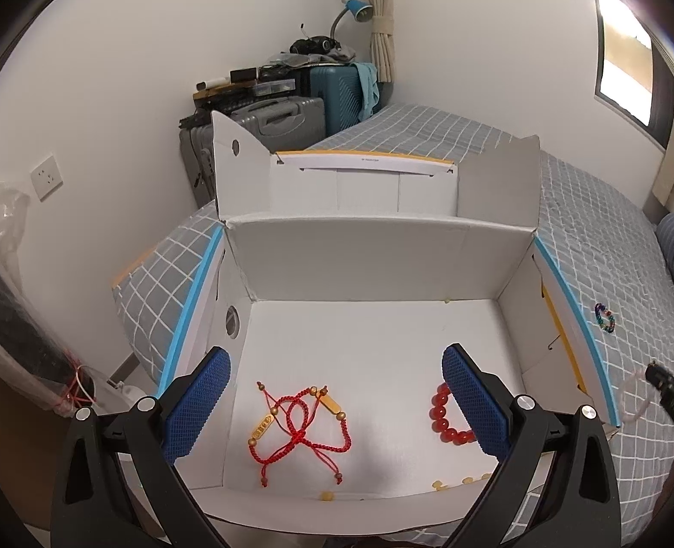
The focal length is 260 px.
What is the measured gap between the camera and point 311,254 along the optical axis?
259mm

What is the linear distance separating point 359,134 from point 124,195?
78.1cm

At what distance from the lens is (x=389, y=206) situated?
446 millimetres

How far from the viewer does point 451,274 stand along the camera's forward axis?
280mm

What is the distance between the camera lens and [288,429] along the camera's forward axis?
211mm

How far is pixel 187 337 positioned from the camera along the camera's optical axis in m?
0.157

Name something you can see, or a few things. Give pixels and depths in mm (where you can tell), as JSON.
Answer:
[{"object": "white cardboard box", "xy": [380, 262], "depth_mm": 269}, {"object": "red bead bracelet", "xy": [447, 419]}]

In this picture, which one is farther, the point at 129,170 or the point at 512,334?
the point at 129,170

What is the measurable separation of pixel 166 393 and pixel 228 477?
7.33 inches

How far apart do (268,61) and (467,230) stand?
38.44 inches

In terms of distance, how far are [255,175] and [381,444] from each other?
358mm

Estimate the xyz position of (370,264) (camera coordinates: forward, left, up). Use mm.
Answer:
(270, -35, 10)

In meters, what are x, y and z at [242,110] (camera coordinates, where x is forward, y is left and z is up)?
(0.615, 0.268, 0.466)

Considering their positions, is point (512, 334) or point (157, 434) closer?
point (157, 434)

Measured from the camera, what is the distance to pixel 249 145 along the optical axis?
305 millimetres

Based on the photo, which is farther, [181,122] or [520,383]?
[181,122]

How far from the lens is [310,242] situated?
24.9 cm

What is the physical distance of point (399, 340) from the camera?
0.279 metres
